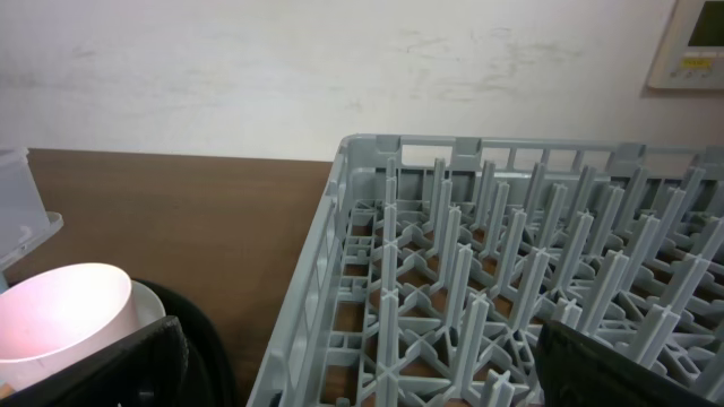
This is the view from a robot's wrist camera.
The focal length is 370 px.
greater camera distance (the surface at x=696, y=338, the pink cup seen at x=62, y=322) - The surface at x=696, y=338.
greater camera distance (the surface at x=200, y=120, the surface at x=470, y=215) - The surface at x=200, y=120.
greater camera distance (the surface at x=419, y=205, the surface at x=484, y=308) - The surface at x=419, y=205.
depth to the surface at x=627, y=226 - 42.1 centimetres.
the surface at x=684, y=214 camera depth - 42.3 centimetres.
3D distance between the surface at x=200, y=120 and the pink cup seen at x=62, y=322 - 47.8 centimetres.
